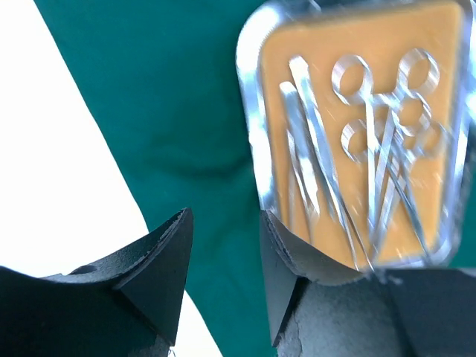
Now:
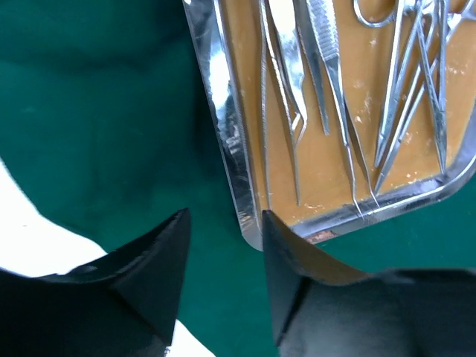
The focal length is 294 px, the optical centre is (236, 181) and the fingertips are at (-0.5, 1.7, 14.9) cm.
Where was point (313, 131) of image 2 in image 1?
[324, 221]
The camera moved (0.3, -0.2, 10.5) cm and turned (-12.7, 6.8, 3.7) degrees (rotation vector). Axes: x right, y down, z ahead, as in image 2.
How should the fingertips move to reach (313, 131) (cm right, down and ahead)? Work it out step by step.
Same point in image 1: (324, 221)
Lens distortion: small
Corrected for the turn = (324, 221) rotated by (12.7, -6.8, -3.7) degrees = (287, 151)
Parallax in x = 287 − 313 = -26 px
Pixels from centre = 287 − 236 = 51 px
Depth = (focal length × move right − pixels from centre × move ahead) ÷ parallax = (294 × 0.3 − 51 × 10.5) ÷ (-26) = (88.2 − 535.5) ÷ (-26) = -447.3 ÷ (-26) = 17.2 cm
Right of the camera = (x − centre x) × depth ÷ focal length = (313 − 236) × 17.2 ÷ 294 = 4.5 cm
Down from the camera = (y − centre y) × depth ÷ focal length = (131 − 181) × 17.2 ÷ 294 = -2.9 cm
From the fingertips = (right, down, depth) − fingertips = (4.5, -2.9, 17.2) − (-0.5, 1.7, 14.9) = (5.0, -4.6, 2.3) cm
Between the fingers? no
